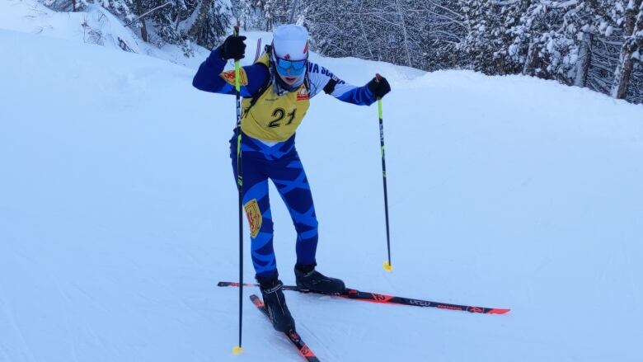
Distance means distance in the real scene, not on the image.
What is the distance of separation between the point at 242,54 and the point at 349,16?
27.0 meters

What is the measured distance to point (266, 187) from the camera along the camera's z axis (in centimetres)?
338

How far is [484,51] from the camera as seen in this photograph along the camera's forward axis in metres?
20.8

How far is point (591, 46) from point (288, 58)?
16.1 m

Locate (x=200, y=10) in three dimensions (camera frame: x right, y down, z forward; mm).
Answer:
(-4869, -6880, 19953)

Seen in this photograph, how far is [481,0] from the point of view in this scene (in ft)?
65.2

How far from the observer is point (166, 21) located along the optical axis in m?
18.6

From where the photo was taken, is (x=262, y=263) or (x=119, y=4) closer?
(x=262, y=263)

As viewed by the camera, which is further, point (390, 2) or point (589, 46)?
point (390, 2)

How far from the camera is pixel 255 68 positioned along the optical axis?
308 cm

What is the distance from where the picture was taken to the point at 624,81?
1343 centimetres

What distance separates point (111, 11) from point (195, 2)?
4.93 metres

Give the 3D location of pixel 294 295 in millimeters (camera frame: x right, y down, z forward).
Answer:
(-210, 896, 3871)

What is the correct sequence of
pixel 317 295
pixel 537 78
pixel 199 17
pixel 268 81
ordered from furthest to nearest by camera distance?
pixel 199 17, pixel 537 78, pixel 317 295, pixel 268 81

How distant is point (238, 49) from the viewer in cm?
286

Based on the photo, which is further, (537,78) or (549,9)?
(549,9)

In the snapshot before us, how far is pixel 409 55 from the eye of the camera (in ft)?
87.7

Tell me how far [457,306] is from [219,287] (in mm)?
1864

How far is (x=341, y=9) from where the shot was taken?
92.1 feet

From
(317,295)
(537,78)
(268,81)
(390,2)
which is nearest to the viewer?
(268,81)

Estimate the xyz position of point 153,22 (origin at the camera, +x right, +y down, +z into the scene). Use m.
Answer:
(-6.56, -6.19, 19.36)

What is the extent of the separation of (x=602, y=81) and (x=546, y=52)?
191 inches

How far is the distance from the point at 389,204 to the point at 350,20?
80.7ft
